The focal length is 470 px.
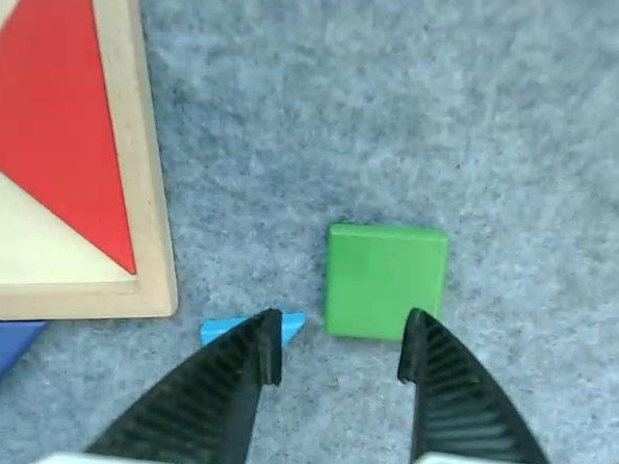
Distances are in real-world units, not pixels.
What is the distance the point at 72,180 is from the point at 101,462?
0.299ft

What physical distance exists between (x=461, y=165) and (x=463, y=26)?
0.125 feet

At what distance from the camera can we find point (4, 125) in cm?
13.5

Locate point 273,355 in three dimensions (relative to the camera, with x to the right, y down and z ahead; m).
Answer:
(-0.009, 0.030, 0.113)

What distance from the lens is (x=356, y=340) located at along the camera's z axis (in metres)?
0.160

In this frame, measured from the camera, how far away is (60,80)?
13.1cm

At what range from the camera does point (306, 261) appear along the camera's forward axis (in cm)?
15.2

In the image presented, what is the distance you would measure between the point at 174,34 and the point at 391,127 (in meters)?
0.067

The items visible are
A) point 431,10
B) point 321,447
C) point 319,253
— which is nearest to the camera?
point 431,10

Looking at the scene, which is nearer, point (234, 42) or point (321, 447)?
point (234, 42)

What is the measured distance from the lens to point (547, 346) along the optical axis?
0.157 metres

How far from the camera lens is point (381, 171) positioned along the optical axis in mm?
142

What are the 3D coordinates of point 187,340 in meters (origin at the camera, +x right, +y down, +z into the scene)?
(-0.042, 0.038, 0.164)

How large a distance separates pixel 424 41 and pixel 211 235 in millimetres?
86

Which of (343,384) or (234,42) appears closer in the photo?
(234,42)

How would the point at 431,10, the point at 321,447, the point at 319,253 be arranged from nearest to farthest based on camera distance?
1. the point at 431,10
2. the point at 319,253
3. the point at 321,447

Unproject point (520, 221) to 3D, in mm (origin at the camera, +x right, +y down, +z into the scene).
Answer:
(65, -3, 144)

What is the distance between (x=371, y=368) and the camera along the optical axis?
0.163 metres

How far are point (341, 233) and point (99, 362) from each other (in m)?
0.101

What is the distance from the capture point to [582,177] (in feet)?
0.455

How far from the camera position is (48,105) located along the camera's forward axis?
0.133 m

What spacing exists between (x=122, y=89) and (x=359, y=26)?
0.068 metres

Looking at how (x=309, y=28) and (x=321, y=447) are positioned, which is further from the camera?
(x=321, y=447)
